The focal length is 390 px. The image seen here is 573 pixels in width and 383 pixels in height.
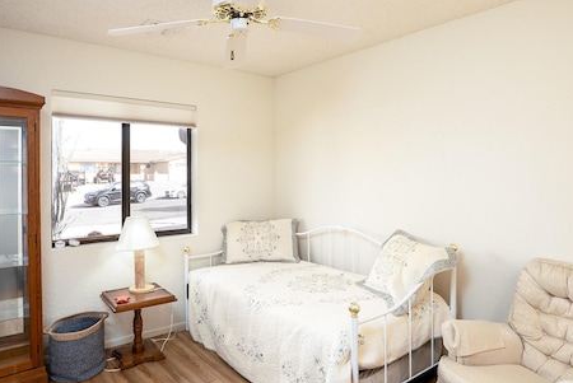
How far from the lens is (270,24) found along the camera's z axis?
6.33ft

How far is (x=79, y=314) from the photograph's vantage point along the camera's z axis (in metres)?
2.96

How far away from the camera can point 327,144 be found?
3.64 metres

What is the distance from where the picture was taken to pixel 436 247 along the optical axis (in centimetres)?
257

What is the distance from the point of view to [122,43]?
304 centimetres

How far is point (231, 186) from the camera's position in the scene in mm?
3887

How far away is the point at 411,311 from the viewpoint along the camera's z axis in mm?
2335

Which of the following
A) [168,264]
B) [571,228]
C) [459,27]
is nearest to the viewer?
[571,228]

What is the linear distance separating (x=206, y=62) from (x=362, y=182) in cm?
182

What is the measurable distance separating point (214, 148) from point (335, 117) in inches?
47.4

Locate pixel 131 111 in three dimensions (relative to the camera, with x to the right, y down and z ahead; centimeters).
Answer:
(-129, -67, 320)

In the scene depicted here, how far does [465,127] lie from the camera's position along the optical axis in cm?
266

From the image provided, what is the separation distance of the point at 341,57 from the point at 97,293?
2899 millimetres

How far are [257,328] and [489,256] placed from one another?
1596 millimetres

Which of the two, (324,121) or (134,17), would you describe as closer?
(134,17)

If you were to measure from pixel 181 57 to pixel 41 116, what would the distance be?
4.05ft

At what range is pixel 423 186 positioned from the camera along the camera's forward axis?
9.54 ft

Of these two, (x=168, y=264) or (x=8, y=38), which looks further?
(x=168, y=264)

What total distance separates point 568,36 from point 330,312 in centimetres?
209

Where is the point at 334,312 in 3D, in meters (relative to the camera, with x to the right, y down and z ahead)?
(0.29, 0.73, 2.33)

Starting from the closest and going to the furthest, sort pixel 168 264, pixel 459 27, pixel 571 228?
pixel 571 228 < pixel 459 27 < pixel 168 264

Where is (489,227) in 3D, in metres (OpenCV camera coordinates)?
(1.33, 0.23, 2.55)

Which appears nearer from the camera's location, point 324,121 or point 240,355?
point 240,355
